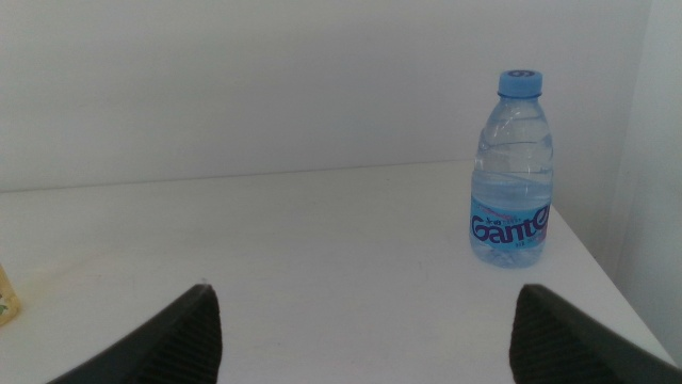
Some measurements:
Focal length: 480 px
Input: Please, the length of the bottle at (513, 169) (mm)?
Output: 159
